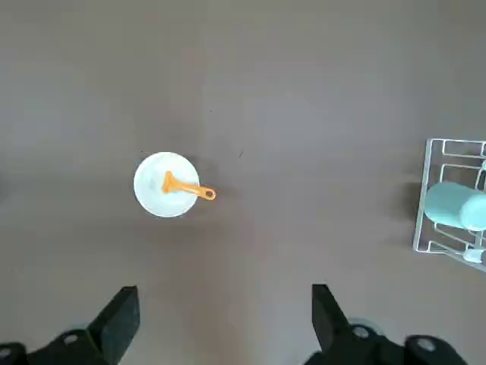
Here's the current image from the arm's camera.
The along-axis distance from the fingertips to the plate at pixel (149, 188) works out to 40.8 cm.
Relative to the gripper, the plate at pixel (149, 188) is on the left.
